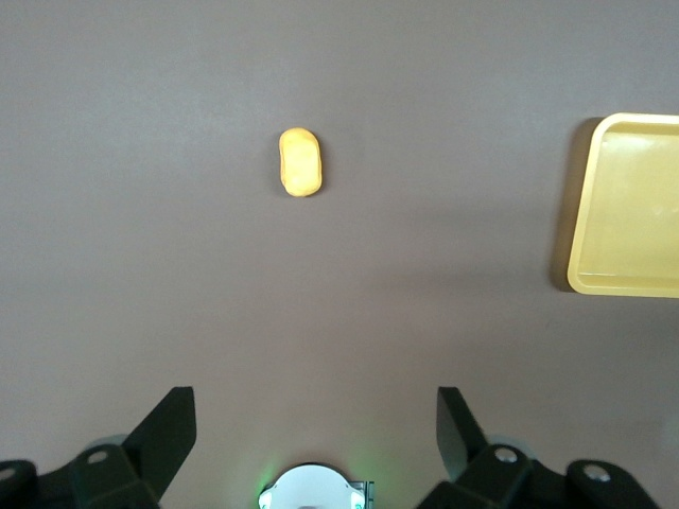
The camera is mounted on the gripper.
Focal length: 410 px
To get to the potato, must the tray @ [582, 212] move right or left in the picture?
left
Does the potato have a width below 8 centimetres?
yep
